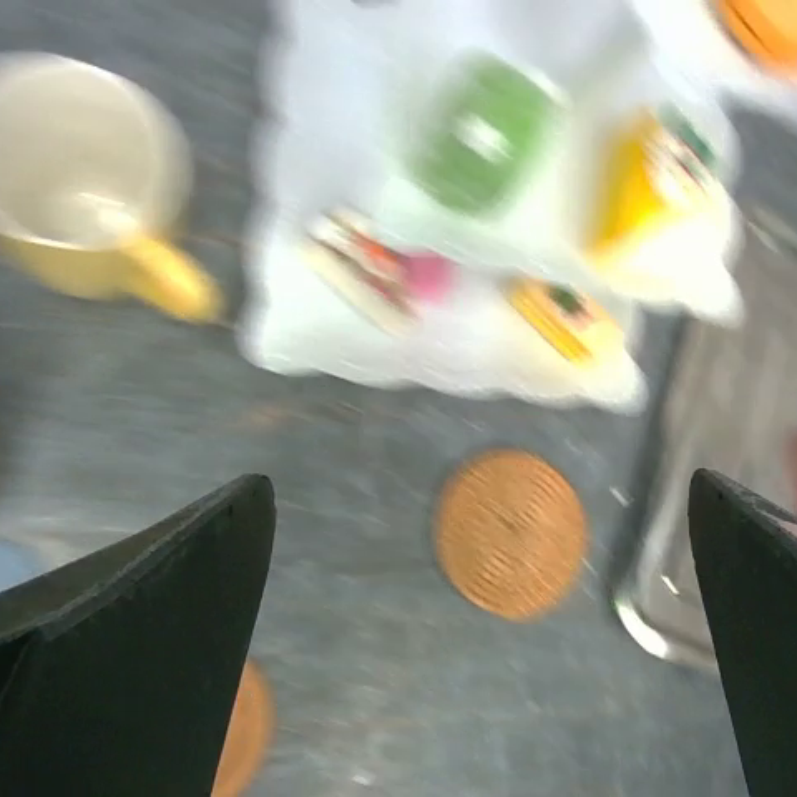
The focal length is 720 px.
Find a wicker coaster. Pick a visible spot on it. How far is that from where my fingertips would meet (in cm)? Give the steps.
Where the fingertips would meet: at (478, 491), depth: about 14.9 cm
Wicker coaster: at (508, 522), depth: about 43.7 cm
Forward = object depth - fingertip depth = 43.7 - 14.9 = 28.8 cm
Right of the fingertips: about 1.5 cm
Down from the fingertips: about 5.5 cm
Total distance = sqrt(forward^2 + right^2 + down^2) = sqrt(28.8^2 + 1.5^2 + 5.5^2) = 29.4 cm
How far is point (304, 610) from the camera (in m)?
0.38
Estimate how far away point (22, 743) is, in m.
0.07
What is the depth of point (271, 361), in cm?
37.5
